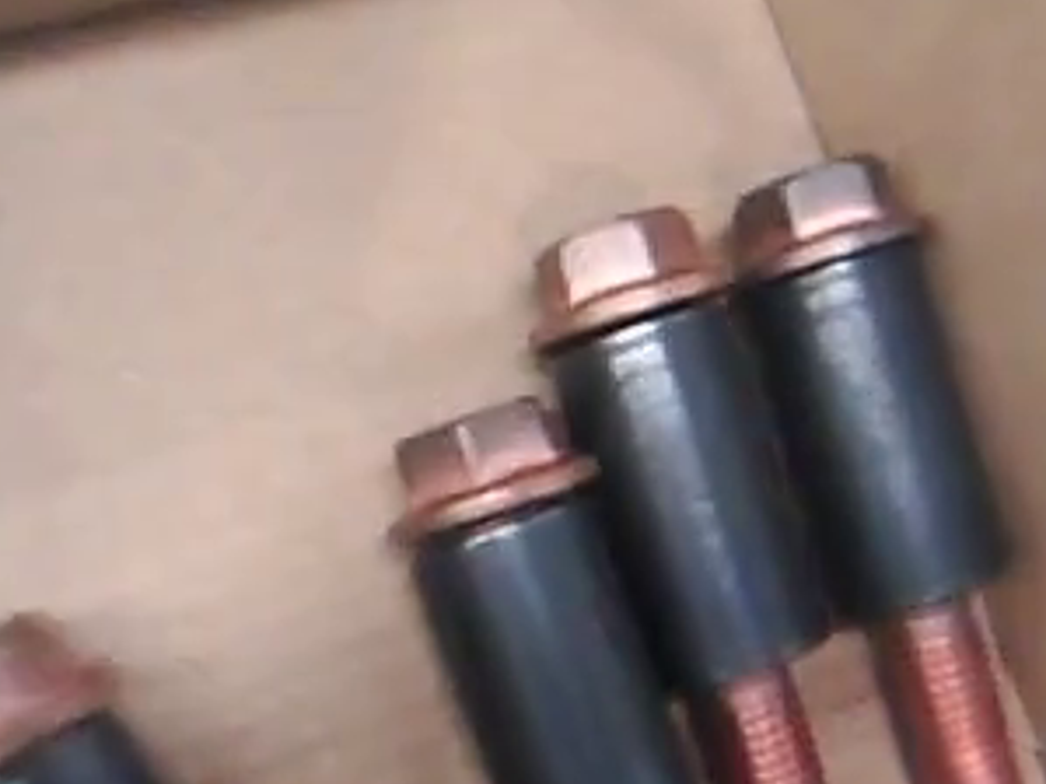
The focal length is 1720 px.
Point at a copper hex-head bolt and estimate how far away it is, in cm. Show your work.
Pixel: (879, 435)
Endpoints: (826, 555), (995, 508)
Apparent size = sqrt((995 - 826)^2 + (555 - 508)^2) = 175 px
Actual size ≈ 1.7 cm
Depth = focal length * actual size / apparent size = 1720 * 1.7 / 175 = 16.7 cm
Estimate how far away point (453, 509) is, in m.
0.154
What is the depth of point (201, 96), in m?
0.167
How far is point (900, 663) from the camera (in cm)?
17.2
